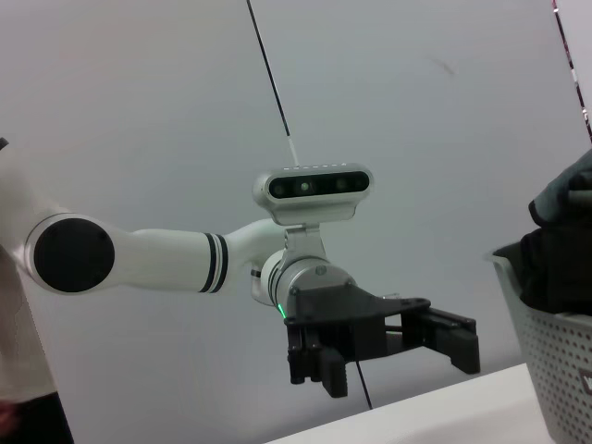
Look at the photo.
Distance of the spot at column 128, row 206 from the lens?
approx. 760 mm
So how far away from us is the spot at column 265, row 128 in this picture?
approx. 766 mm
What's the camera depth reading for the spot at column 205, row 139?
approx. 763 mm
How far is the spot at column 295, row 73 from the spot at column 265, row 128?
approx. 84 mm
